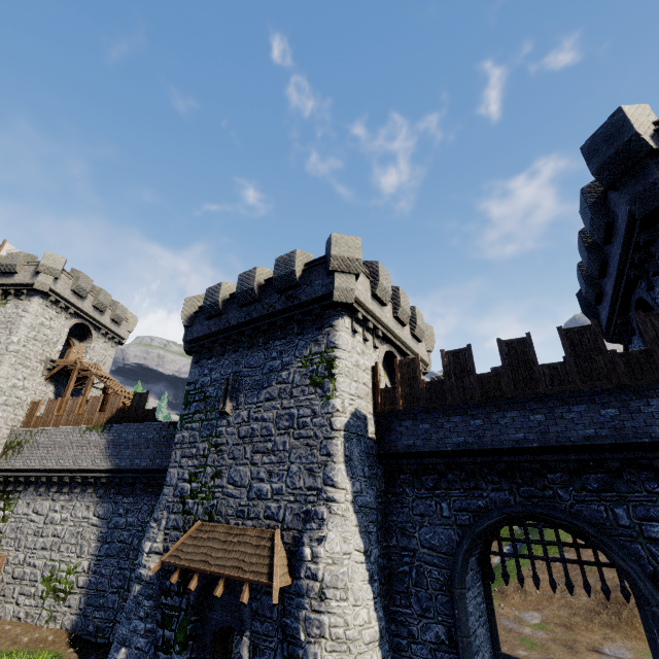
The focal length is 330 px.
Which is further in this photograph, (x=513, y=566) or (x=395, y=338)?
(x=513, y=566)

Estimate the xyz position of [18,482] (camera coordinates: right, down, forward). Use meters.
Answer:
(-20.37, 10.00, 21.55)

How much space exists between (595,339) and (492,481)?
5.74 metres

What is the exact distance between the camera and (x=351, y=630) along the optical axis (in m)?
8.98

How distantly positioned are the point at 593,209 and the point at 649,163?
273 cm

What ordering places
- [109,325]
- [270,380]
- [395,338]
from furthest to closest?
[109,325]
[395,338]
[270,380]

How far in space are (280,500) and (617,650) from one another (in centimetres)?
2079

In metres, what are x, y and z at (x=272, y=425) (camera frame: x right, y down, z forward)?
(-2.30, 3.87, 13.24)

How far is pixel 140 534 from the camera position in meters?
17.3

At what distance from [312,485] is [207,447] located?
6097 mm

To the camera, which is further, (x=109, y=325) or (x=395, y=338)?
(x=109, y=325)

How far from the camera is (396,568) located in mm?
11805

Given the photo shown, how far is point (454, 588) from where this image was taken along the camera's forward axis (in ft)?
34.5

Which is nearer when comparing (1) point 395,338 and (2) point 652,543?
(2) point 652,543

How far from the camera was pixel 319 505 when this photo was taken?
10.8 metres

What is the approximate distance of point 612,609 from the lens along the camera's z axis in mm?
20594

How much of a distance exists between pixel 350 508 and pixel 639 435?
8677mm

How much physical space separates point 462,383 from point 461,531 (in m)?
5.00

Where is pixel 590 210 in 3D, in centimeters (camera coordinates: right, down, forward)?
(905, -413, 1143)

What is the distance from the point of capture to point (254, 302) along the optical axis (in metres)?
16.1

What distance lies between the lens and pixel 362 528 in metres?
10.6

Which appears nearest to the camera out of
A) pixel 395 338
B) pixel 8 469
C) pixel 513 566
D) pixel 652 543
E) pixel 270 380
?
pixel 652 543

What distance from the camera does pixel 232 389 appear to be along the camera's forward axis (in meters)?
15.3
